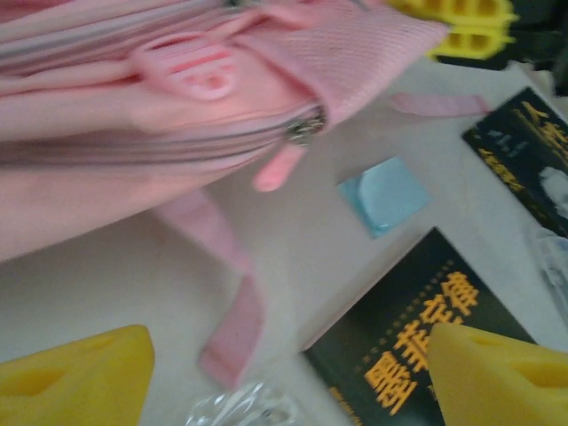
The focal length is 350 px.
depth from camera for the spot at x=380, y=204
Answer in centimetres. 28.1 centimetres
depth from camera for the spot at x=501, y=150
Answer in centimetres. 36.3 centimetres
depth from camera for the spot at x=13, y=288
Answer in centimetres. 17.3 centimetres
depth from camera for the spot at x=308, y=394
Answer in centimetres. 19.9 centimetres
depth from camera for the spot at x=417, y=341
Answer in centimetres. 22.3 centimetres
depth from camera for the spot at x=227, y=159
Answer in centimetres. 13.0 centimetres
